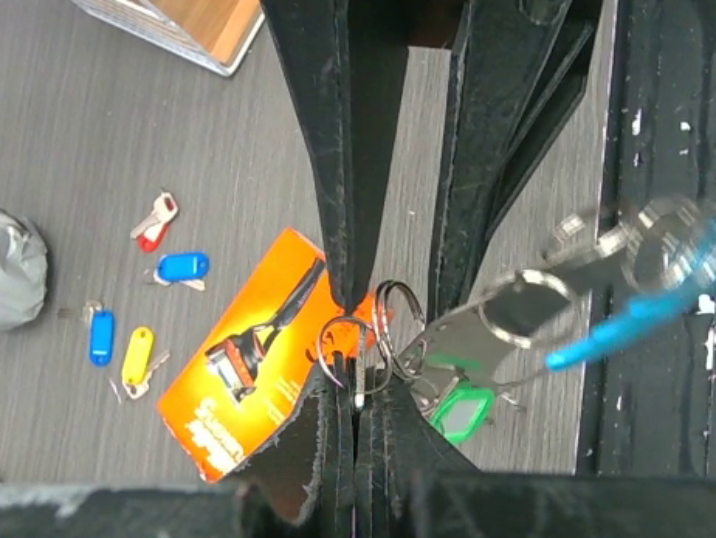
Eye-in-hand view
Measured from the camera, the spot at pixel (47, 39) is 62.3 centimetres away.
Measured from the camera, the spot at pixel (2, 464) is 54.5 centimetres away.
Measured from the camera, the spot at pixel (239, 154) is 50.9 centimetres away.
